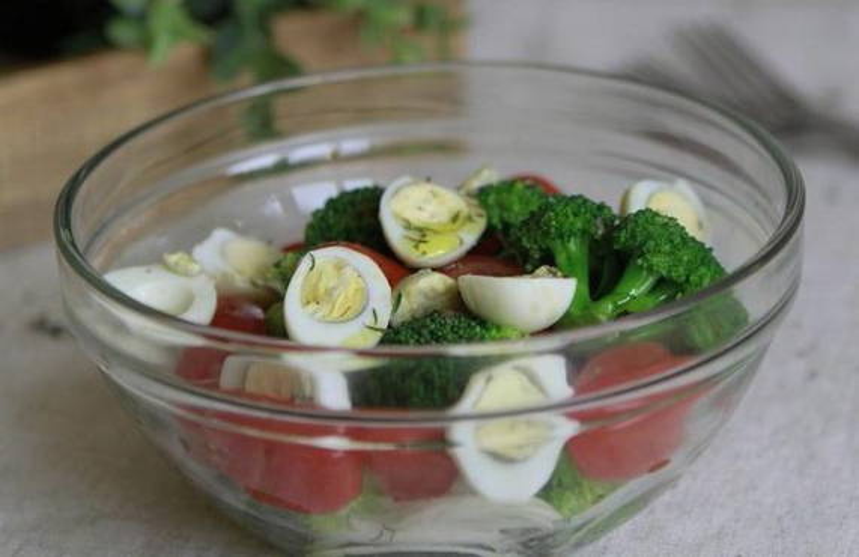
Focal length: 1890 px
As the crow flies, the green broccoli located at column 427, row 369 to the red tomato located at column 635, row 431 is 0.063 m.
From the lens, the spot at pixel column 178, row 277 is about 0.537 m away.
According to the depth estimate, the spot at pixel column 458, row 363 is 0.423 m from the camera.
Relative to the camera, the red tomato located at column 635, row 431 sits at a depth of 0.457 m.
